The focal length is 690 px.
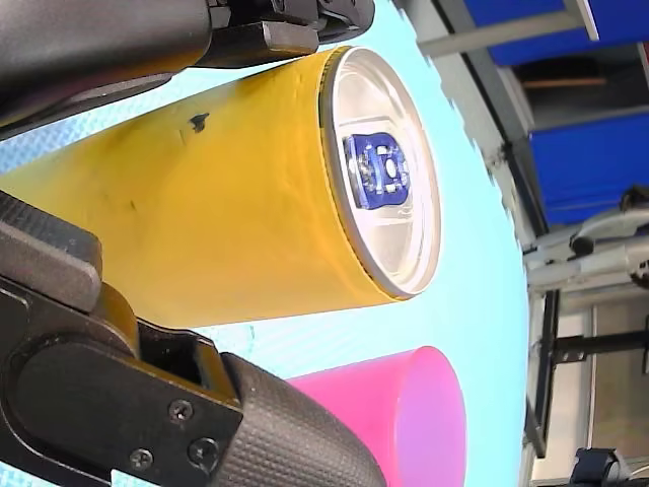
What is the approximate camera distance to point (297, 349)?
38.1 centimetres

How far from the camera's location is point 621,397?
2.35m

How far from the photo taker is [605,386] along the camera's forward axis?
2.40 m

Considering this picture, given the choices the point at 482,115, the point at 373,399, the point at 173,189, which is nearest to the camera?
the point at 173,189

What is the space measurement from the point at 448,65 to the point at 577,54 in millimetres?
818

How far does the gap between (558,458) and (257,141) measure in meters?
2.62

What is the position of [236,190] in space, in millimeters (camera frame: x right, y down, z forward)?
(-10, -18, 150)

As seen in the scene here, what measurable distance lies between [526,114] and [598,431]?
4.412 feet

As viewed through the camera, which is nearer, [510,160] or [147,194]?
[147,194]

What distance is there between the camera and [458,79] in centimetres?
230.3

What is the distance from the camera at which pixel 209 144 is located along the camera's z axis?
15.5cm

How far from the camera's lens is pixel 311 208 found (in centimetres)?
14.1

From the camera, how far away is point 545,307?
246.1cm

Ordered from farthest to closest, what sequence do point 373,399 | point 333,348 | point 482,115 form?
point 482,115 → point 333,348 → point 373,399

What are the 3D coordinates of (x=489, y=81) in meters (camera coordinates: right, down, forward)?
(0.805, -0.749, 2.509)

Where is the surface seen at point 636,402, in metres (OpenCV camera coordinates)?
(1.382, 0.510, 2.308)

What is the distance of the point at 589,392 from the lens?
2430 mm

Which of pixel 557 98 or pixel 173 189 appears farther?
pixel 557 98

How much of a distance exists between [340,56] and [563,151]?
2.78 metres

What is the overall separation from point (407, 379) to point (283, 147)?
15.8 centimetres

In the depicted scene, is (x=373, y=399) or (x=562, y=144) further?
(x=562, y=144)

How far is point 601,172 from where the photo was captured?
2.59 metres

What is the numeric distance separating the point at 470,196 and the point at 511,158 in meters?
2.21
